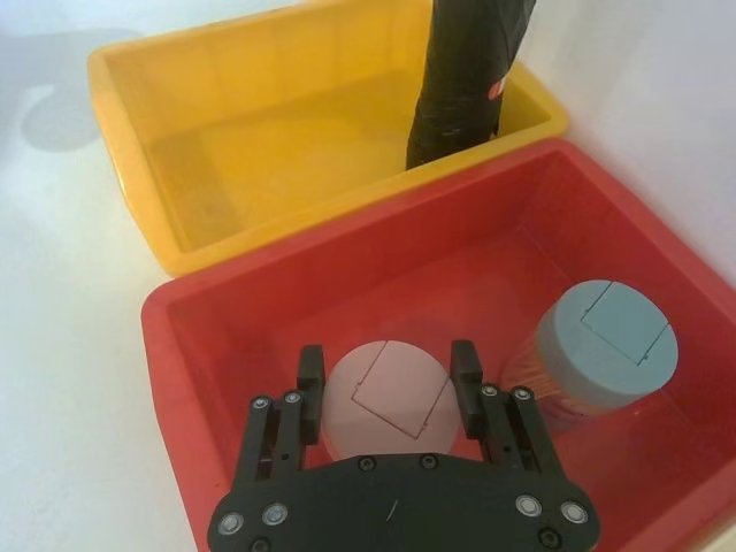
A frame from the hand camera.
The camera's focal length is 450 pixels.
Input: width of the grey-blue-lidded container located at (604, 345)?
Output: The estimated width of the grey-blue-lidded container located at (604, 345) is 5.1 centimetres.
Input: Report the point-to-point distance between the pink-lidded round container located at (385, 397) and the grey-blue-lidded container located at (604, 345).
Output: Going straight from the pink-lidded round container located at (385, 397) to the grey-blue-lidded container located at (604, 345) covers 8.7 centimetres.
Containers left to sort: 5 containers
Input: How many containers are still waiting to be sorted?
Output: There are 5 containers left to sort.
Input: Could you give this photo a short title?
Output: Gripper above two lidded containers
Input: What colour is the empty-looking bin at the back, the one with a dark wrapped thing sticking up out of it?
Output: That bin is yellow.
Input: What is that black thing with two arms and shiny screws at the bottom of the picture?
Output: A gripper
